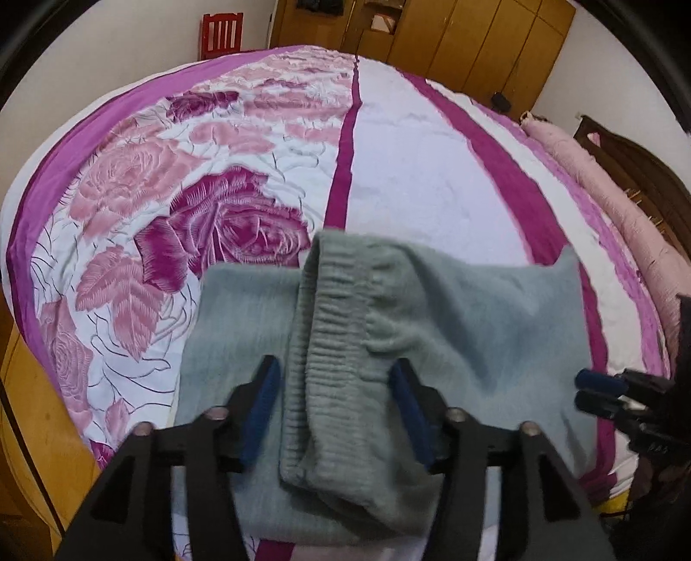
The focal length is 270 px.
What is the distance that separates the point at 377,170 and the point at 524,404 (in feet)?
0.763

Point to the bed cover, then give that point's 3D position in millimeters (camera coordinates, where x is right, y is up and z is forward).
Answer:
(215, 172), at (-96, 100, 185)

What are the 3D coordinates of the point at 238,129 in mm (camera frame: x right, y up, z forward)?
(-97, 169, 219)

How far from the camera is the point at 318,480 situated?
8.0 cm

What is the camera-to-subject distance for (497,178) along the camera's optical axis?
31.8 centimetres

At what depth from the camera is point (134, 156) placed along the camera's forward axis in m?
0.174

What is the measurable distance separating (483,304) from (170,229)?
0.684 feet

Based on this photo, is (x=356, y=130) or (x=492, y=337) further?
(x=356, y=130)

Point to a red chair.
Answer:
(222, 34)

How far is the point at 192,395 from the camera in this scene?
11.0cm

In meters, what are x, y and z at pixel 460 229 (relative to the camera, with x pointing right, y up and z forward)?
(0.114, 0.059, 0.214)

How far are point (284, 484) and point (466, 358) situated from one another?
110mm

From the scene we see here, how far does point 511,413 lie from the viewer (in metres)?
0.126

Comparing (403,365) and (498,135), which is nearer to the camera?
(403,365)

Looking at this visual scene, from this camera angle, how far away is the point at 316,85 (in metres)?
0.347

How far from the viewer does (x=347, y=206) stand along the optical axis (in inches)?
7.62

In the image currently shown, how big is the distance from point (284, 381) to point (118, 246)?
15.5cm

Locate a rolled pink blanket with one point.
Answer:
(605, 194)

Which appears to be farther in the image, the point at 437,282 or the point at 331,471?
the point at 437,282

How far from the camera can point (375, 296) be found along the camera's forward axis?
117 millimetres
